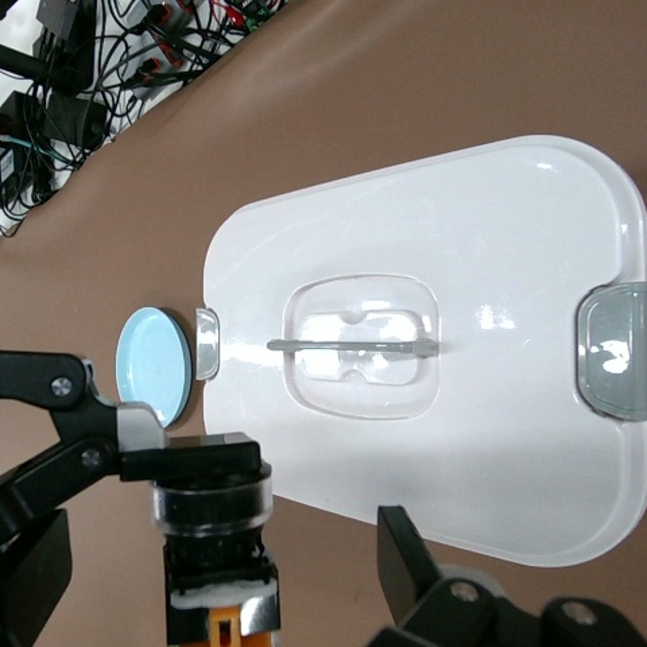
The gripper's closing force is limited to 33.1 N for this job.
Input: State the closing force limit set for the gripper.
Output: 33.1 N
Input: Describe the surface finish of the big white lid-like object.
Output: Smooth and glossy, with bright reflections
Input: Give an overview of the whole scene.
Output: A large white lid-like object with a gray handle lies on a brown surface, next to a small light blue round item. Black robotic parts reach in from the bottom and left edges. A tangle of dark cables and boxes sits in the upper left corner.
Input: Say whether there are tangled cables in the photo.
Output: Yes, there are tangled cables in the upper left corner.
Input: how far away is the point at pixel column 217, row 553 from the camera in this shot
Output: 15.6 centimetres
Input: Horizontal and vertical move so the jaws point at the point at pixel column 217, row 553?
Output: 0.1 centimetres left, 0.8 centimetres down
